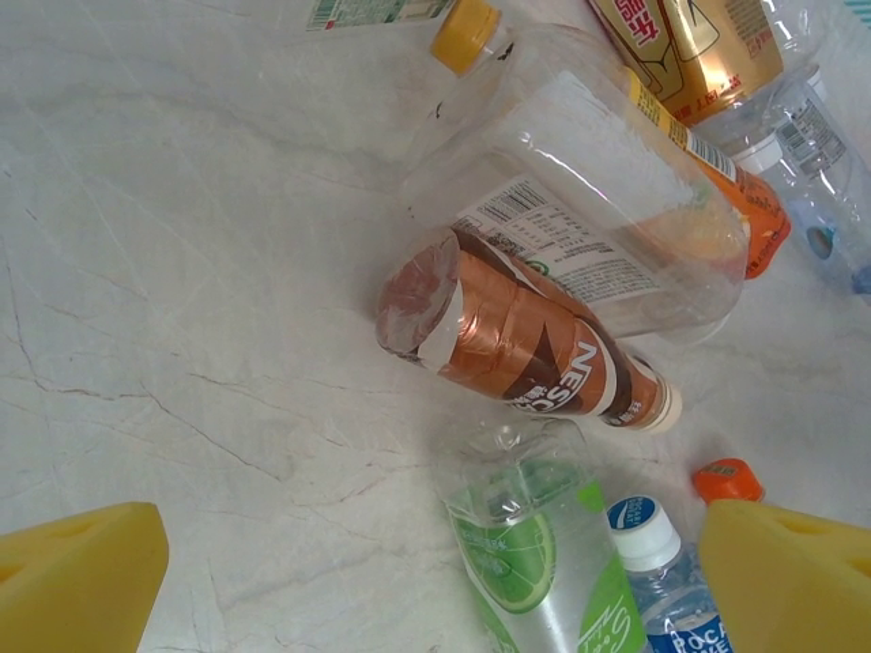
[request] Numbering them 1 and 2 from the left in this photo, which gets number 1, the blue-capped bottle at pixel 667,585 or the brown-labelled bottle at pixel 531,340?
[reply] The brown-labelled bottle
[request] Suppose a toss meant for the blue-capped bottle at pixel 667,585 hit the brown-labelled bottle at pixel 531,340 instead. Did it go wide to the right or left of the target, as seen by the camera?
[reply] Left
